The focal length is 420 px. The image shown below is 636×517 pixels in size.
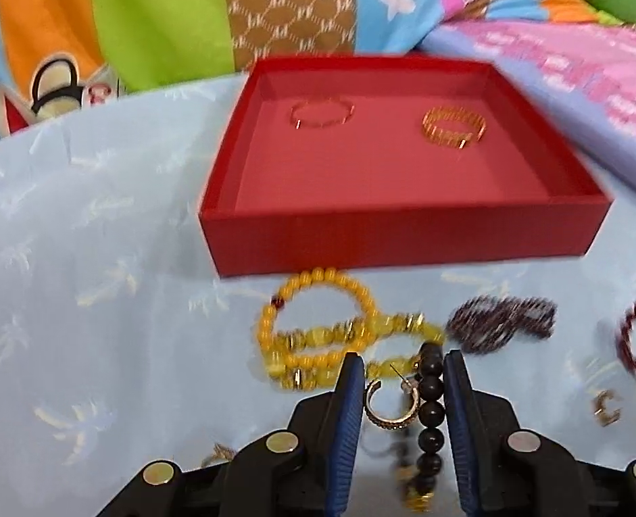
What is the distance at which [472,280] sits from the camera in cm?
23.1

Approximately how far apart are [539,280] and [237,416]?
18.9 cm

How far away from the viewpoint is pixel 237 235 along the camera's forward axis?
21.7 centimetres

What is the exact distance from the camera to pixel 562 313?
209 mm

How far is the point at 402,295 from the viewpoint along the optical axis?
0.747ft

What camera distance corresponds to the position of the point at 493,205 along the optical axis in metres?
0.203

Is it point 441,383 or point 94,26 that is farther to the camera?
point 94,26

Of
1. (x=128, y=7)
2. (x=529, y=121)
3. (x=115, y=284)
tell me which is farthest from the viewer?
(x=128, y=7)

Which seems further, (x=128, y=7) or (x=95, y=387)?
(x=128, y=7)

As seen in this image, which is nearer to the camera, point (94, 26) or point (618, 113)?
point (618, 113)

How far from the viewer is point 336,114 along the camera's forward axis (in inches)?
14.73

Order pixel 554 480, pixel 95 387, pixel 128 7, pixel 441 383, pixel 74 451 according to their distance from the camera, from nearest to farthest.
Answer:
pixel 554 480, pixel 441 383, pixel 74 451, pixel 95 387, pixel 128 7

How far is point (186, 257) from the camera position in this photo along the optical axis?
26.0cm

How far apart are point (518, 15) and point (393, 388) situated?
607 mm

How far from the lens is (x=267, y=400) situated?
0.191 m

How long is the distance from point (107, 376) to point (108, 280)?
7.2cm

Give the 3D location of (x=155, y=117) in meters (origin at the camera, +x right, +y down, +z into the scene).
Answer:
(-0.168, -0.137, 0.379)

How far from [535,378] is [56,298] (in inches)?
11.70

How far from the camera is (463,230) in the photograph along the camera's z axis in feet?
0.708

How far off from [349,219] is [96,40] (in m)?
0.360

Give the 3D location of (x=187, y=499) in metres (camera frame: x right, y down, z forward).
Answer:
(-0.027, 0.045, 0.068)

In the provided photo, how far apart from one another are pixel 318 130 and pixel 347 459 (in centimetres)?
31.3

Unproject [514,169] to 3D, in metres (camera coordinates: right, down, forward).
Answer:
(0.158, -0.074, 0.306)
